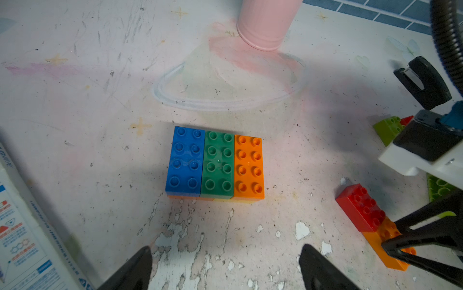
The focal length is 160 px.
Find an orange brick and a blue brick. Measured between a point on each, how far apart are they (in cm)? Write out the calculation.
Orange brick: pixel (249, 188), depth ≈ 16.2 cm
Blue brick: pixel (187, 151), depth ≈ 16.3 cm
Offset across the image ≈ 7.2 cm
Depth offset = 16.3 - 16.2 = 0.1 cm
Total distance = sqrt(offset across the image^2 + depth offset^2) = sqrt(7.2^2 + 0.1^2) = 7.2 cm
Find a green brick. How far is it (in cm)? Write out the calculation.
Position in the image: (217, 178)
Opposite edges: (216, 198), (222, 133)
Size in pixels = sqrt((222 - 216)^2 + (198 - 133)^2) = 65 px
True size ≈ 6.5 cm
Depth = focal length * true size / size in pixels = 160 * 6.5 / 65 = 16.0 cm
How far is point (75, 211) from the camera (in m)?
0.160
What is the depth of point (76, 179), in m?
0.170
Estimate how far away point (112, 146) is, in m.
0.189
